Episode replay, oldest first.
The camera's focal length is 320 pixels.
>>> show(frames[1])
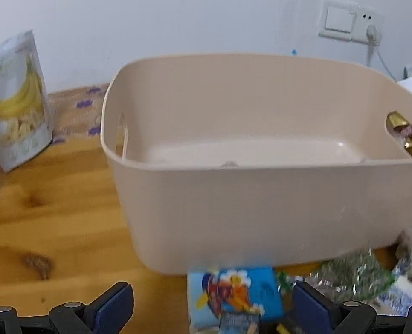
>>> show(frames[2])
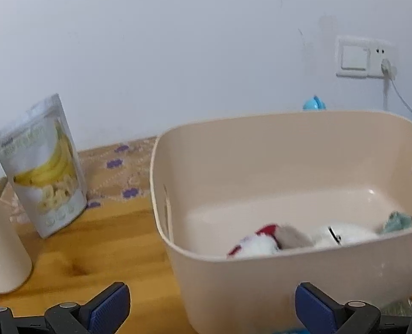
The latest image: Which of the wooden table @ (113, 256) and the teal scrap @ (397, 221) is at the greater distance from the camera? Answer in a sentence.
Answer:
The more distant is the wooden table.
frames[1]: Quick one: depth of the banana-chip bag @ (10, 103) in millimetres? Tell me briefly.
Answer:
About 333 millimetres.
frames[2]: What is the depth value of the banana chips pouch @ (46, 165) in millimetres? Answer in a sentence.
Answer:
I'd say 360 millimetres.
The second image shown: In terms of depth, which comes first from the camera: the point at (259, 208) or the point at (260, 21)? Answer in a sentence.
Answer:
It looks like the point at (259, 208) is nearer.
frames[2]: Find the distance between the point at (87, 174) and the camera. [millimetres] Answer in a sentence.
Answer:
That's 500 millimetres.
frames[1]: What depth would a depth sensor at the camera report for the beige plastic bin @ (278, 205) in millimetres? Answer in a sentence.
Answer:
It's 184 millimetres away.
